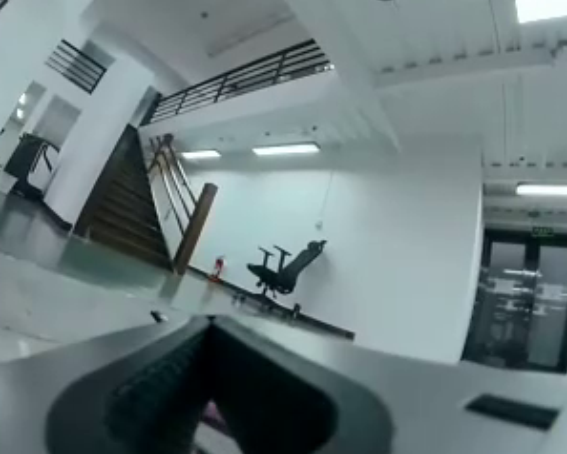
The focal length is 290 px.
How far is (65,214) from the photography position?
2.436m

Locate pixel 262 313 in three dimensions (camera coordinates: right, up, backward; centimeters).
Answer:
(-21.5, -98.0, -325.6)

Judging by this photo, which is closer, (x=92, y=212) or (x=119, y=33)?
(x=92, y=212)

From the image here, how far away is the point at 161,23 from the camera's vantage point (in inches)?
203.28

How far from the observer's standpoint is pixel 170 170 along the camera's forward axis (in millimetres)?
4527

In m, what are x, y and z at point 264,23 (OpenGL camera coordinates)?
(-0.232, 4.247, -5.159)

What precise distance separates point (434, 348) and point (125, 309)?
303.3 cm

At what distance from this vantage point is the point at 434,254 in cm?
324.6

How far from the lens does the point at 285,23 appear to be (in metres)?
5.184

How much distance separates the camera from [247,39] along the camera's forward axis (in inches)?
227.64

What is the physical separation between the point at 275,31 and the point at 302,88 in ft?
10.507

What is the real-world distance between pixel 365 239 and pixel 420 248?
0.669m

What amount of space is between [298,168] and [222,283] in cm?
219.6

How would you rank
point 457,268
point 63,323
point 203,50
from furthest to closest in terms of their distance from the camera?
point 203,50, point 457,268, point 63,323

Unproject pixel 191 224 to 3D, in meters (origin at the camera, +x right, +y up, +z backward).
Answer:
(-1.127, 0.017, -3.463)

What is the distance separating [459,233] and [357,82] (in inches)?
78.36

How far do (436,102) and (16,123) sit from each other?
278.89 inches

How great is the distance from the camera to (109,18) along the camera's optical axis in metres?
4.389

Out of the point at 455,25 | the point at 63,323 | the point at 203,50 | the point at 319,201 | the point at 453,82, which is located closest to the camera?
the point at 63,323

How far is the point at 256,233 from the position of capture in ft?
14.915

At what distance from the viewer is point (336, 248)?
12.643ft

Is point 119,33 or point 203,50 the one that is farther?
point 203,50
